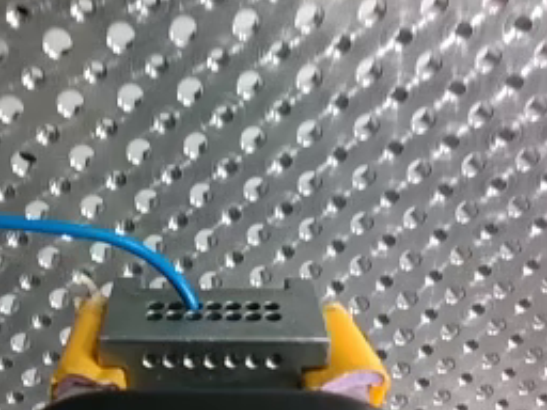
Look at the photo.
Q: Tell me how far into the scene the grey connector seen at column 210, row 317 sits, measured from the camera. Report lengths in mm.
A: 132
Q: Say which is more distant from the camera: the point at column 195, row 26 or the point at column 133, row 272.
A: point at column 133, row 272
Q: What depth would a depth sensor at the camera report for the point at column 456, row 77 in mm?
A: 228
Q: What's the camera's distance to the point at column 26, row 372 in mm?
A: 264
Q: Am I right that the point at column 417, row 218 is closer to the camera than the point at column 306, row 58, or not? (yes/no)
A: No.
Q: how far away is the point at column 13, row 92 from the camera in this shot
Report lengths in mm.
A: 205
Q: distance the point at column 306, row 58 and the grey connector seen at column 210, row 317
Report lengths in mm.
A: 113
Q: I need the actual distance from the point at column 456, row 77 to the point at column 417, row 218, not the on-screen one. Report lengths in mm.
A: 56
